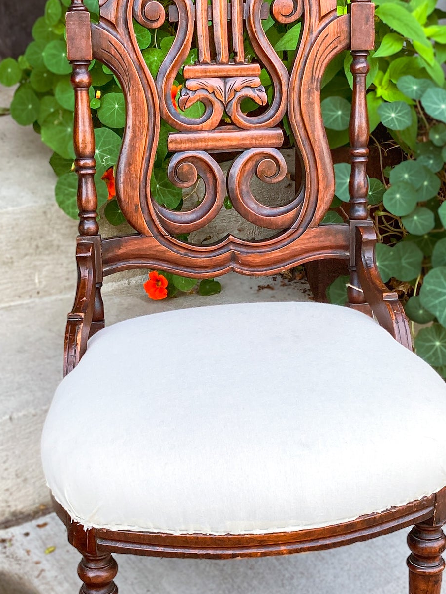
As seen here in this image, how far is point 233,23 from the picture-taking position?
4.72 feet

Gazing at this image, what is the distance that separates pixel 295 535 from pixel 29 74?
147 cm

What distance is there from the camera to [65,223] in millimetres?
2098

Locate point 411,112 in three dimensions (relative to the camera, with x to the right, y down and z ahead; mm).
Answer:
(361, -355, 1840)

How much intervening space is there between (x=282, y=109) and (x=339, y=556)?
0.78 m

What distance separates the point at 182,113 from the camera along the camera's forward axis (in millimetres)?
1663

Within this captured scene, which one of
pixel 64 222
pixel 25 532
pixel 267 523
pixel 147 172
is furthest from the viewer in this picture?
pixel 64 222

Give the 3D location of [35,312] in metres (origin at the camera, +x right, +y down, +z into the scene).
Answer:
(-0.40, 0.03, 2.08)

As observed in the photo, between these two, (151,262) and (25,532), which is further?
(25,532)

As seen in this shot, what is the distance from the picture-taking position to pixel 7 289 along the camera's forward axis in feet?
6.83

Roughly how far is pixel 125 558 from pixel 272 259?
23.7 inches

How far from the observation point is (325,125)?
191 centimetres

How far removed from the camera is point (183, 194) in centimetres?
209

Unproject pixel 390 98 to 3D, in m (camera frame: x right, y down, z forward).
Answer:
(0.33, -0.39, 1.91)

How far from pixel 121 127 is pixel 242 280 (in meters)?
0.51

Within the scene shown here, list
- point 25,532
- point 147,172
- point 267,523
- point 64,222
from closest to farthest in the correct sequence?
point 267,523 → point 147,172 → point 25,532 → point 64,222

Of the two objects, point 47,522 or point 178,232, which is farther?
point 47,522

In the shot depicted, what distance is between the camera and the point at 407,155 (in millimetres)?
2090

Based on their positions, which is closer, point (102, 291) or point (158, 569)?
point (158, 569)

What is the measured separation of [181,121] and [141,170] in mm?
95

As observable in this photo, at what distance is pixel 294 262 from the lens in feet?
4.93

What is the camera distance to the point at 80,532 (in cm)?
117

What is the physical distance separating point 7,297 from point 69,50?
2.82 feet
